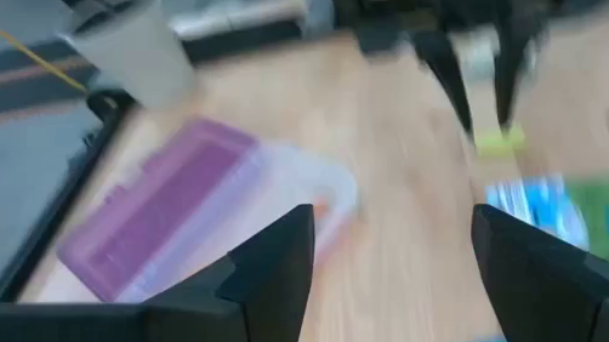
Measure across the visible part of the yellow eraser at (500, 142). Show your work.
Actual size ≈ 4.9 cm
Edge pixels: (477, 147), (524, 137)
Apparent size = √((524 - 477)² + (147 - 137)²) = 48 px
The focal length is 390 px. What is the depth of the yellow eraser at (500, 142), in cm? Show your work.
Depth = focal length × actual size / apparent size = 390 × 4.9 / 48 = 39.8 cm
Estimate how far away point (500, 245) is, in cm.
8.9
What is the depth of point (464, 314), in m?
0.30
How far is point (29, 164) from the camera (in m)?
2.17
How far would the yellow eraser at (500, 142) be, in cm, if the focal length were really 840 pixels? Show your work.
Depth = focal length × actual size / apparent size = 840 × 4.9 / 48 = 85.8 cm
